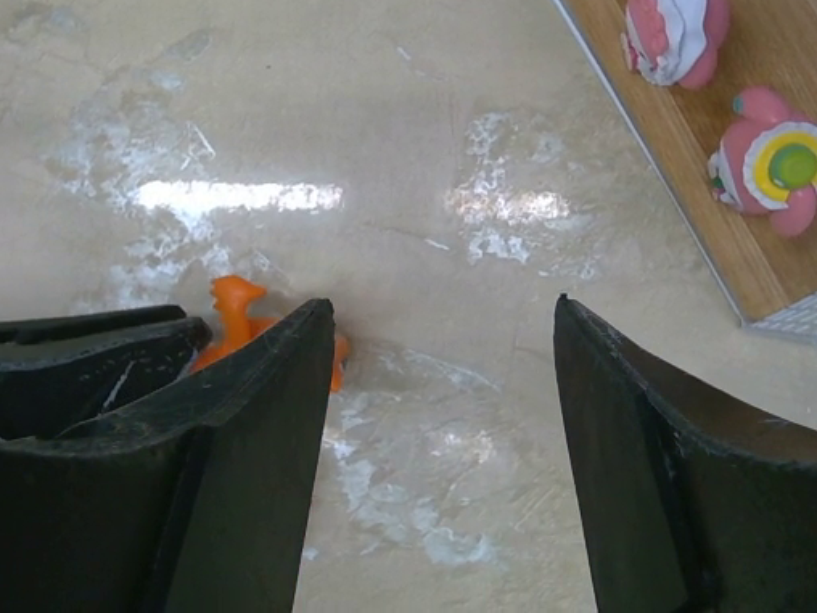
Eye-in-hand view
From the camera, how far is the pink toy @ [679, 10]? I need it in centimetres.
In this image, the depth of the pink toy @ [679, 10] is roughly 23.8 cm.
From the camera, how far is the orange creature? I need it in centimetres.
In this image, the depth of the orange creature is roughly 30.0 cm.
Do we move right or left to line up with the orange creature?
Relative to the gripper, the orange creature is on the left.
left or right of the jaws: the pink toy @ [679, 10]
In this image, the pink toy @ [679, 10] sits on the gripper's right.
